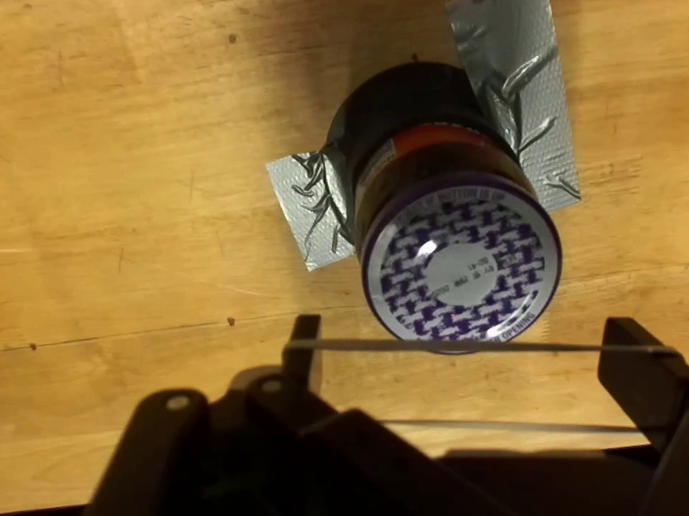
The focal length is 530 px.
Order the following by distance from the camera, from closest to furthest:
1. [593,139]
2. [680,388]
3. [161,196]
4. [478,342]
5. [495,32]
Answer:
[680,388], [478,342], [495,32], [593,139], [161,196]

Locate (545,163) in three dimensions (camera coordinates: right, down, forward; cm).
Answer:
(11.1, -5.2, 28.8)

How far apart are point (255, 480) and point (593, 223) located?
0.26 meters

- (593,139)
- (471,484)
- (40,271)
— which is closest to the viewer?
(471,484)

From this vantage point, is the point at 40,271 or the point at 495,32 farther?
the point at 40,271

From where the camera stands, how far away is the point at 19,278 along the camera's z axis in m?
0.33

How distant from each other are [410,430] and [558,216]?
0.598 ft

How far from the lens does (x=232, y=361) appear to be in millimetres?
351

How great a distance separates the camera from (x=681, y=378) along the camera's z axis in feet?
0.40

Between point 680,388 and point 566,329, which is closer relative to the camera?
point 680,388

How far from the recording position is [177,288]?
1.083 feet

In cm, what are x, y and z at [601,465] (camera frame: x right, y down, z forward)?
(4.6, 3.7, 9.2)

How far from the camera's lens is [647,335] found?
0.14 metres

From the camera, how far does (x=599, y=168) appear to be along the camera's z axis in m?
0.29

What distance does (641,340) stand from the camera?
5.45 inches

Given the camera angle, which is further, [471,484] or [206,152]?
[206,152]

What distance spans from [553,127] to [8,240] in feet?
1.05

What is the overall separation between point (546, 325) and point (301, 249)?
0.538 ft

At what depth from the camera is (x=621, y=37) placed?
0.26 metres

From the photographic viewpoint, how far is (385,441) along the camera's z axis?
0.09m

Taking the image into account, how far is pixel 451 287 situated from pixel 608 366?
5.2 centimetres

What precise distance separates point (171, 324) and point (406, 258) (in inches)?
8.67

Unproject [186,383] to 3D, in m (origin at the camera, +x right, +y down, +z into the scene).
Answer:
(-0.107, 0.085, 0.360)
